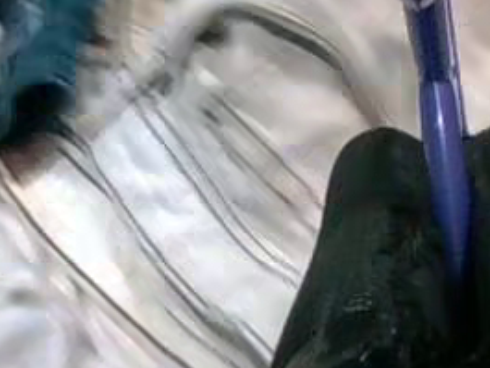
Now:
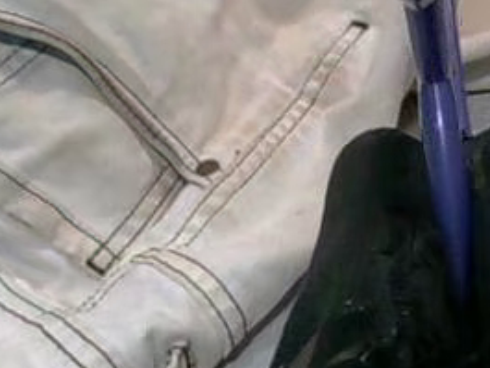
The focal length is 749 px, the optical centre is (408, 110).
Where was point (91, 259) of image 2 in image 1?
hidden
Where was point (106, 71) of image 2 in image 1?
[358, 75]
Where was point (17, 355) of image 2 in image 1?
hidden
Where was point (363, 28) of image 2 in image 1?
out of view
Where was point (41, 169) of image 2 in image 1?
[301, 153]
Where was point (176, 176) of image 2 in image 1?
hidden
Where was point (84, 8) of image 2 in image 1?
[343, 15]
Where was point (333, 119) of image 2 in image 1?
out of view
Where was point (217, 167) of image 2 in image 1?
hidden
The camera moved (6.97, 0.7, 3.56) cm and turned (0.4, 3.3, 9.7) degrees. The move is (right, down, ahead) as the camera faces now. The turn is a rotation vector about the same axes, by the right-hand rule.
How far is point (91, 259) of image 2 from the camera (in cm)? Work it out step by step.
In image 1: hidden, so can't triangulate
Depth by eye ≈ 24.7 cm
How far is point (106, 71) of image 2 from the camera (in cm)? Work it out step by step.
In image 1: (358, 75)
Lens distortion: small
Without the rotation = (358, 75) rotated by (-0.4, -3.3, -9.7) degrees = (310, 93)
Shift in x = 310 - 106 = 204 px
Pixels from centre = 310 - 408 = -98 px
Depth = (focal length * move right - pixels from centre * move ahead) / shift = (749 * 6.97 - (-98) * 3.56) / 204 = (5220.53 - (-348.88)) / 204 = 5569.41 / 204 = 27.3 cm
